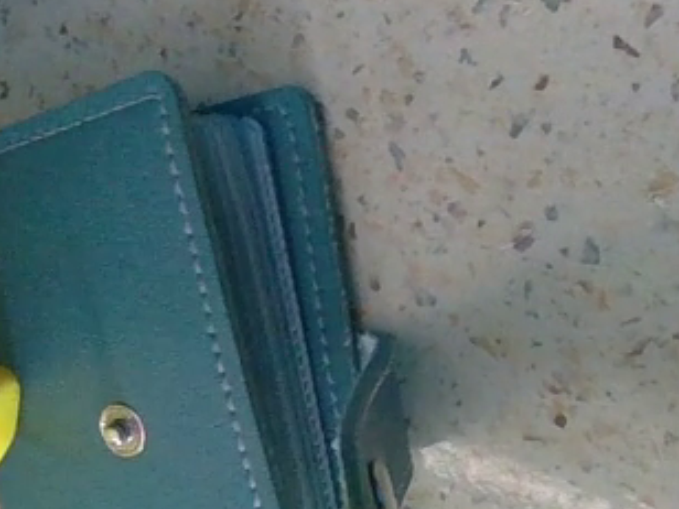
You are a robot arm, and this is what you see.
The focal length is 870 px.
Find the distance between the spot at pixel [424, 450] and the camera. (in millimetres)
about 140 millimetres
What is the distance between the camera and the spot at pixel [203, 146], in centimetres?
about 12.7 centimetres
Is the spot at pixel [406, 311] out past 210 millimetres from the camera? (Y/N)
N
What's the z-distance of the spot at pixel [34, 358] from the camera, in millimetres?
about 145 millimetres
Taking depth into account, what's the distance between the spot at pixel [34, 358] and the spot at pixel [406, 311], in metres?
about 0.063 metres
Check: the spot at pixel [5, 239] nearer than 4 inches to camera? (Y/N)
N
